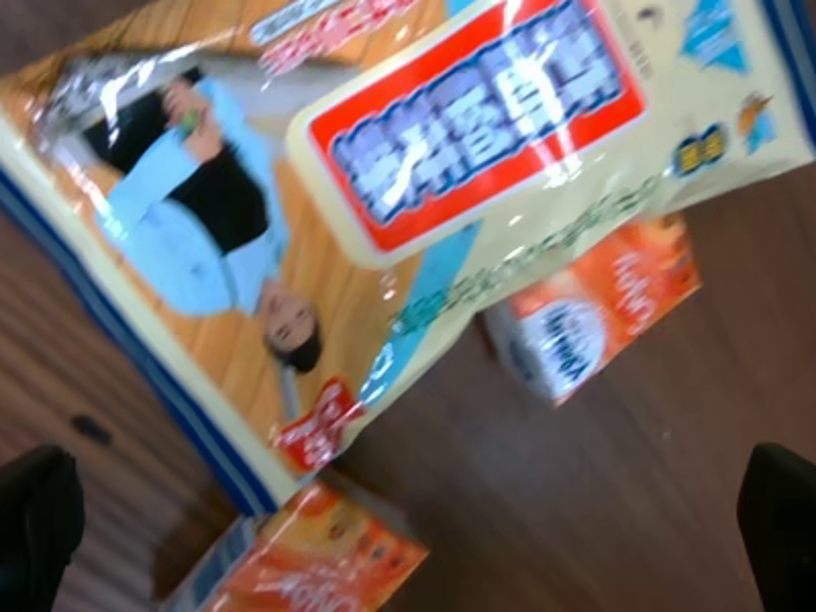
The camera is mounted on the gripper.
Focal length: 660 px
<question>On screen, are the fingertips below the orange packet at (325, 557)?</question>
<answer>nope</answer>
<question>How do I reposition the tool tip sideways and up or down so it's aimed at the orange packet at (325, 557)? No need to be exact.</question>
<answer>left by 25 mm, then down by 102 mm</answer>
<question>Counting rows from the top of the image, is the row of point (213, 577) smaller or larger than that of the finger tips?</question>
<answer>larger</answer>
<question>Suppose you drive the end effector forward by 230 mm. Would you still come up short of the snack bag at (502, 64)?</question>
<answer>nope</answer>
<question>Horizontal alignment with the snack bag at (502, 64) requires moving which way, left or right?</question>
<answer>right</answer>
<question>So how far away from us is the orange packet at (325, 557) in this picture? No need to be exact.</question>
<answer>201 mm</answer>
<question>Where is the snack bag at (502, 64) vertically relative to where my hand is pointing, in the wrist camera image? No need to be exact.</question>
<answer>up by 40 mm</answer>
